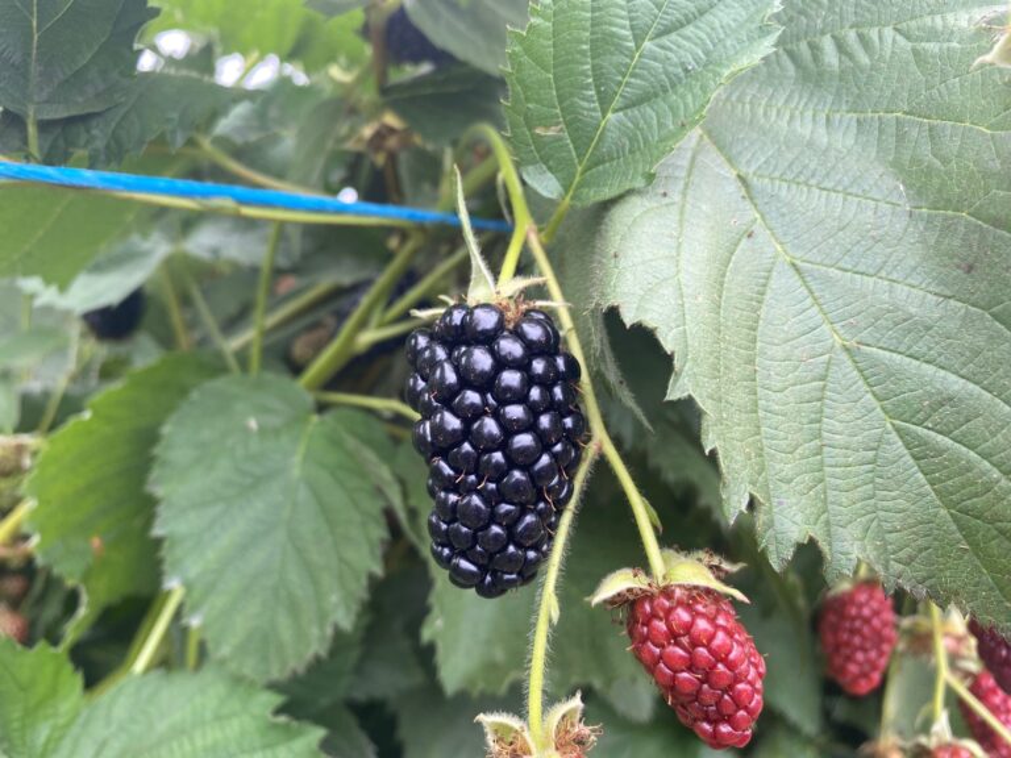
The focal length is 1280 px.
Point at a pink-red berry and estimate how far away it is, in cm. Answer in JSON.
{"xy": [700, 661], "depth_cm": 17.6}
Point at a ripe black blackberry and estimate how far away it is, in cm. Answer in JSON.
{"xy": [495, 441], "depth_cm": 17.3}
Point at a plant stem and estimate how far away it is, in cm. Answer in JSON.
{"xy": [595, 412], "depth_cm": 18.7}
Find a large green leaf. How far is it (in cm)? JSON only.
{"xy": [270, 519], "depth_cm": 24.5}
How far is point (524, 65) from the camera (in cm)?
19.7
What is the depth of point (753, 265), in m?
0.195
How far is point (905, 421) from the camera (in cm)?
18.3
